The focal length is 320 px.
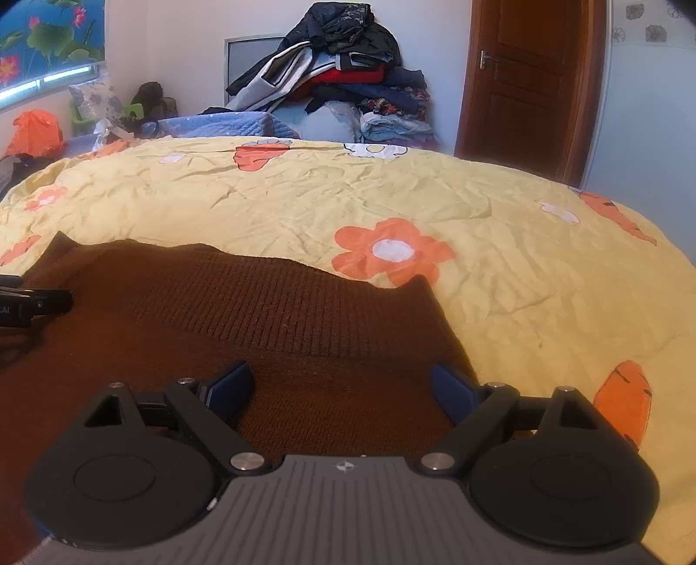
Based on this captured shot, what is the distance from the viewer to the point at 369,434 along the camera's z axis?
0.384 ft

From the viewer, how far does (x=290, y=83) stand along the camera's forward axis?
4.810 feet

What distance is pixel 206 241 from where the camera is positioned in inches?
10.13

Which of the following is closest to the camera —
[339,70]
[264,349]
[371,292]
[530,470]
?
[530,470]

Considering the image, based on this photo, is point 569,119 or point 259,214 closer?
point 259,214

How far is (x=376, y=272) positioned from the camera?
0.227m

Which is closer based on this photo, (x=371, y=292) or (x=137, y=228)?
(x=371, y=292)

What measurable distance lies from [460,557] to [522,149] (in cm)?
260.1

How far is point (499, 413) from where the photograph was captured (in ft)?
0.241

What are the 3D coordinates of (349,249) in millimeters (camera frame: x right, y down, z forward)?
(4, -33, 251)

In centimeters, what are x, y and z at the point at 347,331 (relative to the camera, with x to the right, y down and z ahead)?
(0.2, 2.1, 16.8)

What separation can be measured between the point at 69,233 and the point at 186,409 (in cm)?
34.7

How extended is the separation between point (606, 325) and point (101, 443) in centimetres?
28.7

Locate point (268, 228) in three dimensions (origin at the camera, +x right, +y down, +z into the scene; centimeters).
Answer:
(-6.7, -5.5, 27.6)

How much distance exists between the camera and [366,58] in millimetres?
1456

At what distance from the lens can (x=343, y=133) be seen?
1.687 meters

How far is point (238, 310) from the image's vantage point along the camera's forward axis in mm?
180

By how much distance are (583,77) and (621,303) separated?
2.520 m

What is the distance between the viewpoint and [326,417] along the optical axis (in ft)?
0.424

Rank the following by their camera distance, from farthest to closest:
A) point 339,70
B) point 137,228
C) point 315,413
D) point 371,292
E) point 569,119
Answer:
point 569,119 > point 339,70 > point 137,228 > point 371,292 > point 315,413

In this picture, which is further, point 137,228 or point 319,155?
point 319,155

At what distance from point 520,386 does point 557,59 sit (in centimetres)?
262.5

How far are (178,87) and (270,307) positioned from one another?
2995 millimetres
